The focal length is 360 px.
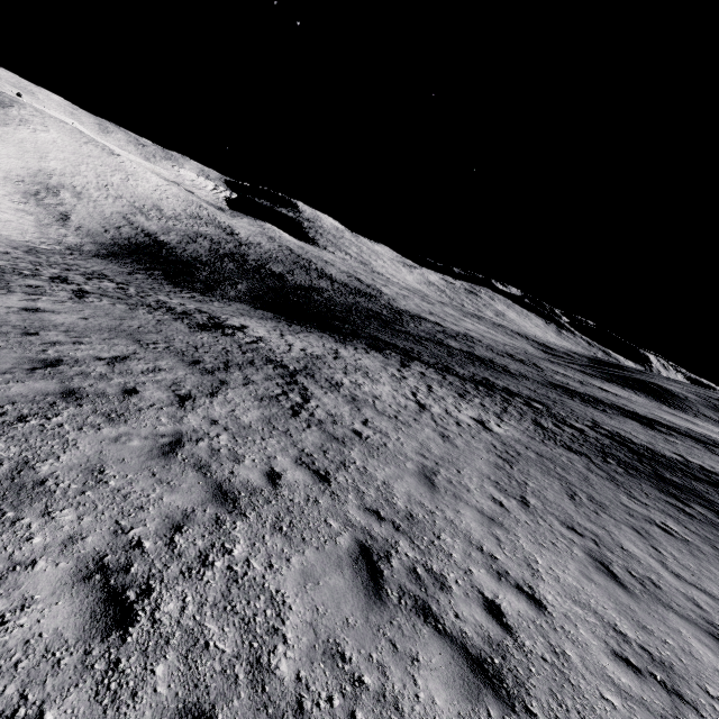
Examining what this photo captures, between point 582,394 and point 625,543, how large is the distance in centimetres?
3462

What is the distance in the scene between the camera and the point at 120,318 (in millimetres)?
15102

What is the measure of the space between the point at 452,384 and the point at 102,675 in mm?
24213

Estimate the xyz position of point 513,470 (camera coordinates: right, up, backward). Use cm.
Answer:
(518, -371, -1206)

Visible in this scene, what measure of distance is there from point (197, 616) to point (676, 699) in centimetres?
635

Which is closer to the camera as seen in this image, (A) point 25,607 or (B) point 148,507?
(A) point 25,607

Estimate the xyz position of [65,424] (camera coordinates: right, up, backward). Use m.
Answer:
(-4.98, -1.10, -6.10)

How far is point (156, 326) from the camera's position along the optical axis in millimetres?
15875

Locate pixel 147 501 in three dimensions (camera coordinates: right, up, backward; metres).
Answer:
(-2.94, -1.97, -4.98)

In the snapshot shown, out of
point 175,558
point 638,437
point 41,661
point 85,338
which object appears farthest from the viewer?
point 638,437

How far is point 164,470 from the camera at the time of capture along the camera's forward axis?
5789mm

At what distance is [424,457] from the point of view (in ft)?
33.9

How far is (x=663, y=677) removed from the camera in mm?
5137

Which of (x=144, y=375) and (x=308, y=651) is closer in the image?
(x=308, y=651)

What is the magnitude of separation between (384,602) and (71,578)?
352 cm

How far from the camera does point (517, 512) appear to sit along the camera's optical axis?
890 cm

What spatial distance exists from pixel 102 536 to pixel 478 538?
6.21 meters

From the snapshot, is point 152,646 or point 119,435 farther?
point 119,435

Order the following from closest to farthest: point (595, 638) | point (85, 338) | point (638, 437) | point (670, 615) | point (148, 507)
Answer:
point (148, 507) < point (595, 638) < point (670, 615) < point (85, 338) < point (638, 437)

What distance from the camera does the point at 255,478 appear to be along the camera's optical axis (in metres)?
6.46

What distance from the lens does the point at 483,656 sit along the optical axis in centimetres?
440

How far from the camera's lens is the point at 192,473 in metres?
5.96

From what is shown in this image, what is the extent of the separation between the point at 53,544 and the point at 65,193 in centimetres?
8884
